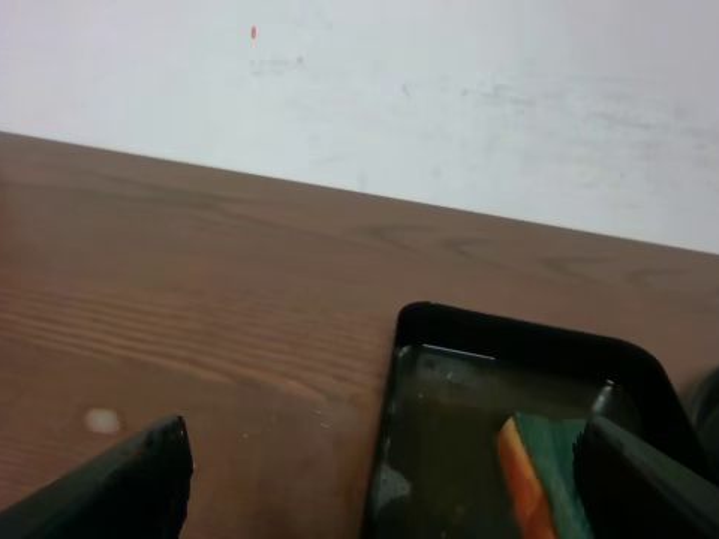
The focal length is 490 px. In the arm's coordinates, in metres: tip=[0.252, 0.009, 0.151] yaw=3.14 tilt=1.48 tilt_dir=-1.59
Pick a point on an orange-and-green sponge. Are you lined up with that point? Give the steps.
Orange-and-green sponge: pixel (538, 472)
Where the gripper would land, going straight down: below the picture
Offset right in the picture: about 0.105 m
Offset up in the picture: about 0.101 m
Picture right, in the arm's axes = (cos(yaw), sin(yaw)) = (cos(3.14), sin(3.14)) = (-1.000, 0.002)
Picture up, in the arm's axes = (-sin(yaw), cos(yaw)) = (-0.002, -1.000)
Move = offset right * picture right + offset up * picture up = 0.105 * (-1.000, 0.002) + 0.101 * (-0.002, -1.000) = (-0.105, -0.101) m
New position = tip + move = (0.252, 0.009) + (-0.105, -0.101) = (0.147, -0.092) m
Length of the move = sqrt((-0.105)^2 + (-0.101)^2) = 0.146 m
Lined up (within 0.02 m)? 0.146 >= 0.02, so no
